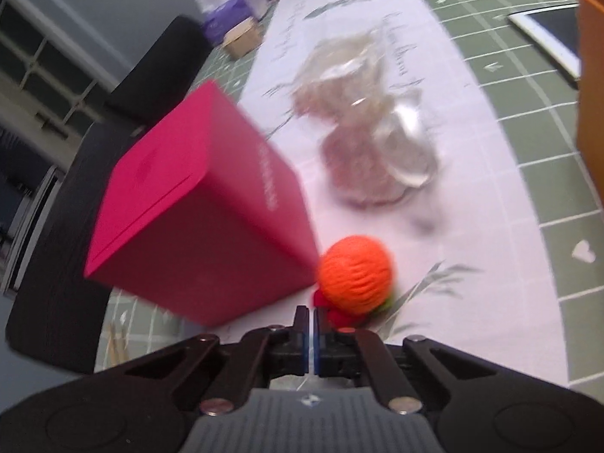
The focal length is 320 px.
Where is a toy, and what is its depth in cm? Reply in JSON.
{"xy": [356, 269], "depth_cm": 15.0}
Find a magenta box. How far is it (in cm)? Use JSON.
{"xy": [203, 230], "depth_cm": 15.8}
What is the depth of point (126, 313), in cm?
33.1
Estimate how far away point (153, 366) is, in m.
0.072
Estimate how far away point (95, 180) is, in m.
0.439
